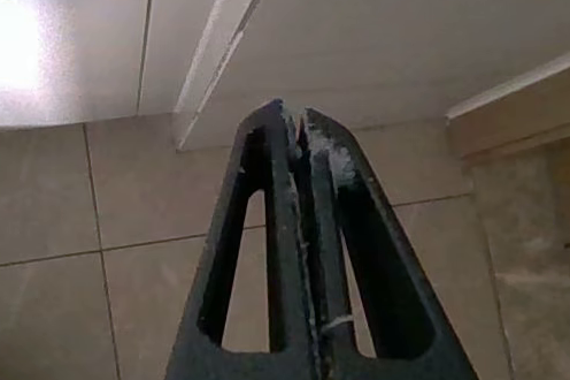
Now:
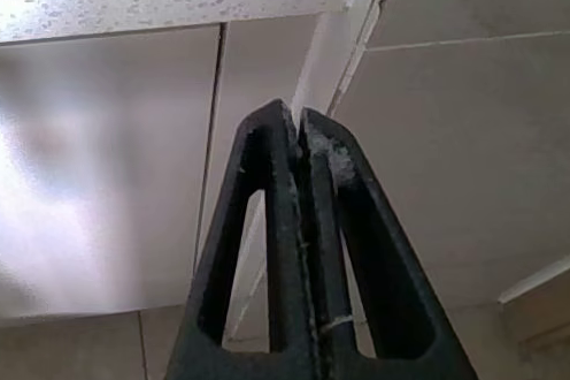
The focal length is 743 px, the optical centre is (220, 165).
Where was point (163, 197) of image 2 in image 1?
[105, 12]
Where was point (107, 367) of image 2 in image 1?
[52, 178]
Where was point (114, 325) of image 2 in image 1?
[58, 136]
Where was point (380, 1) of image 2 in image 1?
out of view
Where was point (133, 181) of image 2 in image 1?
out of view
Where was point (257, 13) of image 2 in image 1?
out of view
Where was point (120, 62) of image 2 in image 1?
out of view
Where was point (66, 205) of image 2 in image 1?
out of view
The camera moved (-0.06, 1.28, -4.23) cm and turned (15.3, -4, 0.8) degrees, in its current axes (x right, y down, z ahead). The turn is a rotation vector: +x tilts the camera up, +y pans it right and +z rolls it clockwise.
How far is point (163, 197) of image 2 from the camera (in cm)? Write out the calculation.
In image 1: (105, 12)
Lens distortion: small
With the camera's turn undone = (105, 12) rotated by (-15.3, 4, -0.8) degrees = (159, 214)
Disparity in y = 214 - 197 = 17 px
Pixels from centre = 214 - 165 = 49 px
Depth = (focal length × move down - pixels from centre × move ahead) / disparity = (743 × 1.28 - 49 × (-4.23)) / 17 = (951.04 - (-207.27)) / 17 = 1158.31 / 17 = 68.1 cm
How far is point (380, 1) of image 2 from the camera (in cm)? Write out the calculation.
In image 1: out of view, so can't triangulate
Depth ≈ 34.1 cm
